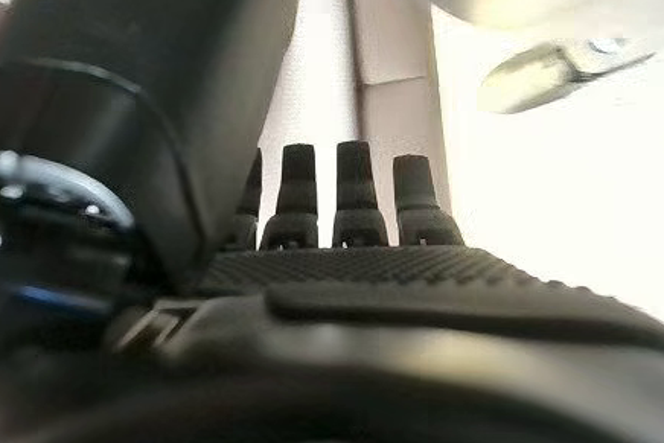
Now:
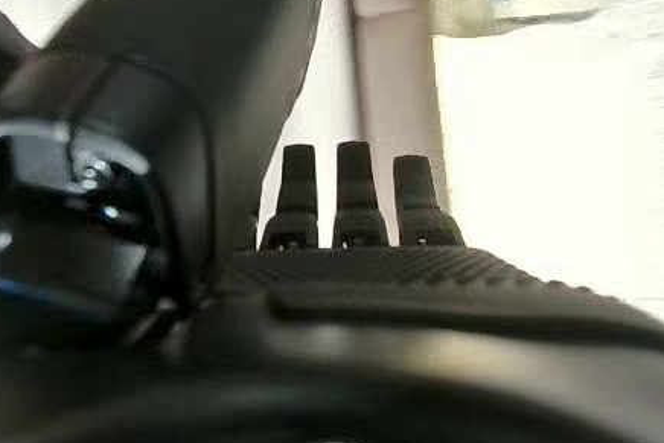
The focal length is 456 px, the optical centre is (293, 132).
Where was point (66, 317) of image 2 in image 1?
on the gripper
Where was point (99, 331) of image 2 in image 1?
on the gripper
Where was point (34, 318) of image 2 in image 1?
on the gripper
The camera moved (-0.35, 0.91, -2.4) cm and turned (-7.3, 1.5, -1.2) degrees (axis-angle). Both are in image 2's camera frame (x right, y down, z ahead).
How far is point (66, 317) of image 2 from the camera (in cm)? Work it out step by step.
Match in image 1: it moves with the camera, so can't triangulate
Estimated depth ≈ 4.8 cm
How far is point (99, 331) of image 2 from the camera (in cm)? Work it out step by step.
Match in image 1: it moves with the camera, so can't triangulate
Estimated depth ≈ 4.8 cm
